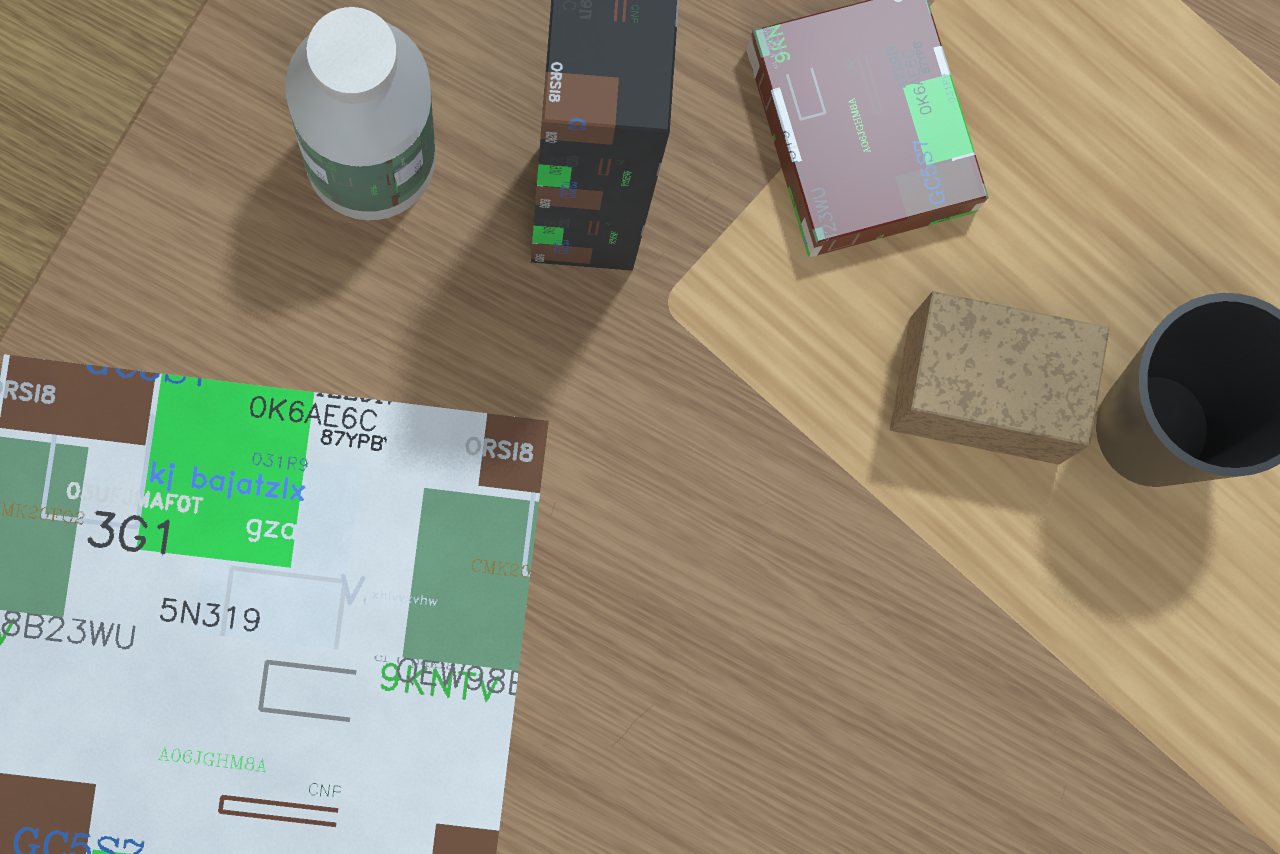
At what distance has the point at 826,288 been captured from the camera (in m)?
1.02

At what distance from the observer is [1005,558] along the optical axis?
3.294ft

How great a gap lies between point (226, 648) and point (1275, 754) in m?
0.40

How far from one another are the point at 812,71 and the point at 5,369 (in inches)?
12.99

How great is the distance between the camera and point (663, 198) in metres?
1.02

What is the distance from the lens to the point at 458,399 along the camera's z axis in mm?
1001

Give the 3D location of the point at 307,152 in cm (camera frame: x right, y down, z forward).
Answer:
(-12.1, -10.0, 94.2)

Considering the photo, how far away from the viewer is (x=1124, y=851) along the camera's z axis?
3.248ft

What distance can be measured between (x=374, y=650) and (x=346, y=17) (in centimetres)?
24.9

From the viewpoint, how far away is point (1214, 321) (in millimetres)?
939

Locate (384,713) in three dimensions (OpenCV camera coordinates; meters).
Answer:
(-0.097, 0.108, 0.981)

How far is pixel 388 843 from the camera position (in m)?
0.97

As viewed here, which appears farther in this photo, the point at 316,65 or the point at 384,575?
the point at 384,575

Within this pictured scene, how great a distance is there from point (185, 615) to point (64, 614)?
1.78 inches

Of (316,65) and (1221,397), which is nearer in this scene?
(316,65)

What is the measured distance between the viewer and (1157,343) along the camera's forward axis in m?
0.94
